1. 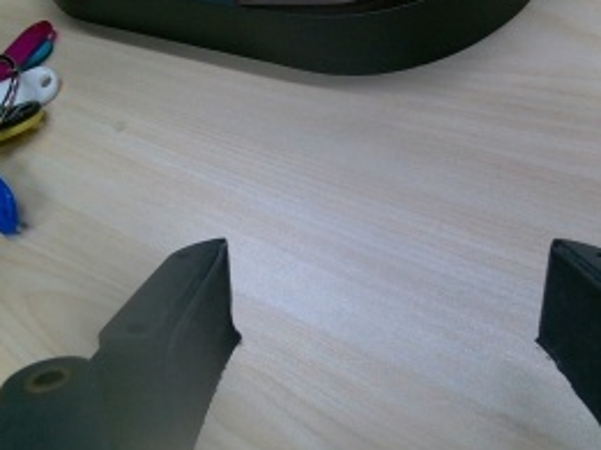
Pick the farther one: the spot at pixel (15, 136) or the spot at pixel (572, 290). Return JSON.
{"estimate": "spot at pixel (15, 136)"}
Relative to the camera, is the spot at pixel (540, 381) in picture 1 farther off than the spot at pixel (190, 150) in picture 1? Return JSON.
{"estimate": false}
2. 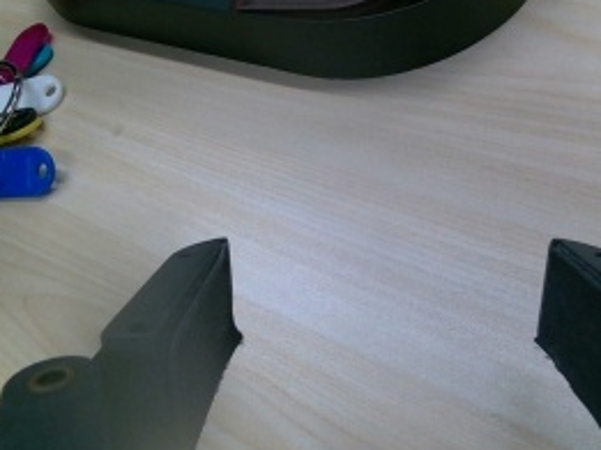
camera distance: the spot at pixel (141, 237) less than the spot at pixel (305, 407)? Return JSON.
{"estimate": false}
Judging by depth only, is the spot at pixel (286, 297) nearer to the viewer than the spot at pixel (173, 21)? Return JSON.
{"estimate": true}
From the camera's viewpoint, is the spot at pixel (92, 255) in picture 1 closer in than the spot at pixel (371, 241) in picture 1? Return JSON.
{"estimate": false}
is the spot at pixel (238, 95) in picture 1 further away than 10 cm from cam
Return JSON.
{"estimate": true}
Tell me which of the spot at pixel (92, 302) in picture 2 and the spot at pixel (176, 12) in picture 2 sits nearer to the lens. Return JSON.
{"estimate": "spot at pixel (92, 302) in picture 2"}
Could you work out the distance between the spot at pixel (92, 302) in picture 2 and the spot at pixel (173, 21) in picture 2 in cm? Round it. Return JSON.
{"estimate_cm": 13}
